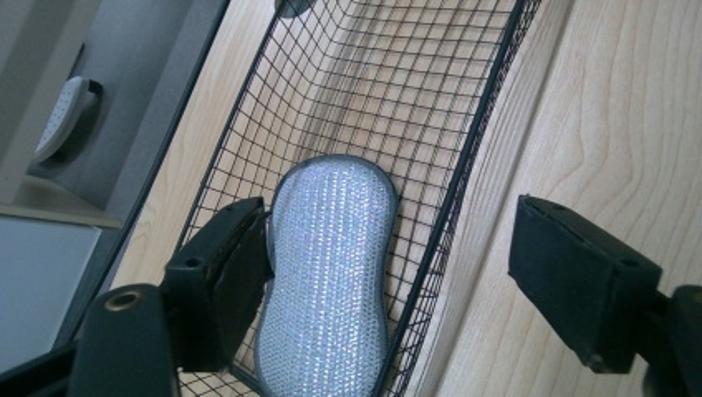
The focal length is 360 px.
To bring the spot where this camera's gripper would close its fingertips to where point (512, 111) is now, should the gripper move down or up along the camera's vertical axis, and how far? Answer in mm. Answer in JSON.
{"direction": "up", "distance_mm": 64}

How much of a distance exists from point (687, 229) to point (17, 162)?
1.41 m

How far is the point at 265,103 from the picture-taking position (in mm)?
323

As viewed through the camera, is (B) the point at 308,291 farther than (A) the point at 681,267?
Yes

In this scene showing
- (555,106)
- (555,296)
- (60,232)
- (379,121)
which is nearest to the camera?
(555,296)

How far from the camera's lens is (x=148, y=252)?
1.158ft

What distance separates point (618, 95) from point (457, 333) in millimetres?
169

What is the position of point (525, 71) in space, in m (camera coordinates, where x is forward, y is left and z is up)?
(0.231, -0.113, 0.082)

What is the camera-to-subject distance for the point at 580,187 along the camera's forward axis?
0.675 feet

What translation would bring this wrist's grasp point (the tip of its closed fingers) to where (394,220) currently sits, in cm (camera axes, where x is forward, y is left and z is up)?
(12.6, -1.9, -0.7)

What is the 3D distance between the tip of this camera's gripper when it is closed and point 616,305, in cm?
6.3

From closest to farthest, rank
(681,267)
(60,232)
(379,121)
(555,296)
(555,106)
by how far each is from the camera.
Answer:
(555,296) → (681,267) → (555,106) → (379,121) → (60,232)

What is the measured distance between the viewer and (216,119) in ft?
1.15

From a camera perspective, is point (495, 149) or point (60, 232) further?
point (60, 232)

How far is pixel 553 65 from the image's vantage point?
225 mm

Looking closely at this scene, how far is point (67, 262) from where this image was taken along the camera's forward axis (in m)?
1.18

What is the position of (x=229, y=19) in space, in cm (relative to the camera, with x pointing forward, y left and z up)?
(37.3, 12.7, 18.8)

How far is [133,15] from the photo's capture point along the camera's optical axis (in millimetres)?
1552

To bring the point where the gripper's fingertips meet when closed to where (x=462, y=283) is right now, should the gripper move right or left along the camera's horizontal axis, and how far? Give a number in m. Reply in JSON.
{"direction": "right", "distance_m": 0.059}

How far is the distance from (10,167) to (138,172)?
359 millimetres

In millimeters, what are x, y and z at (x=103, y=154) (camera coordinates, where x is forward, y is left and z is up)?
(1438, 999, 178)

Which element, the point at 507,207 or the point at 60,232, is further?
the point at 60,232

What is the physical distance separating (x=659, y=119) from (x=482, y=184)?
0.10 m

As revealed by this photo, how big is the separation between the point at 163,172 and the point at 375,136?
0.23m

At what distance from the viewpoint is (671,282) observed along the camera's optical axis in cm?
18.1

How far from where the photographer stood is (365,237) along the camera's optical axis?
0.24 metres

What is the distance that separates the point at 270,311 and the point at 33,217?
120.9cm
